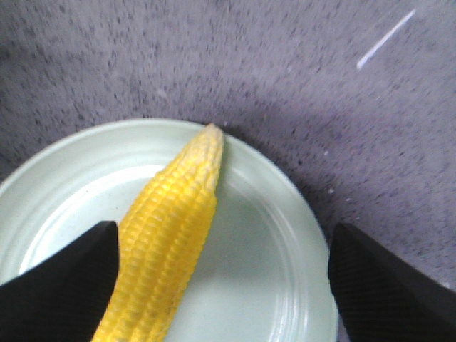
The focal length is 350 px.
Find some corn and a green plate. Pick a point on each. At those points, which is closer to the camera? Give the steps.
Corn: at (164, 229), depth ≈ 16.6 cm
Green plate: at (258, 286), depth ≈ 20.2 cm
Depths: 16.6 < 20.2
Answer: corn
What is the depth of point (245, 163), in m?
0.199
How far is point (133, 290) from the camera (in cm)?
15.8
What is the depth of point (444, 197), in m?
0.240
